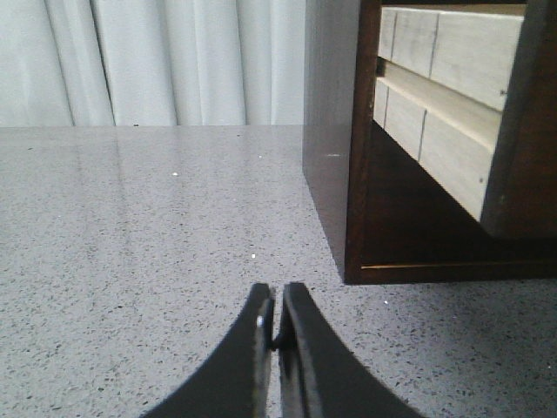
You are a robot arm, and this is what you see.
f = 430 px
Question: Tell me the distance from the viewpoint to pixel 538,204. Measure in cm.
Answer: 12.4 cm

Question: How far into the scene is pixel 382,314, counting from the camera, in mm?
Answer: 269 mm

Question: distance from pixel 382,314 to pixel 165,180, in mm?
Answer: 317 mm

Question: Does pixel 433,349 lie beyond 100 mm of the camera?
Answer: yep

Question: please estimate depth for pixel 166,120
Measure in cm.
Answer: 75.8 cm

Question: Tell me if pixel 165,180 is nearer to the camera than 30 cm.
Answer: nope

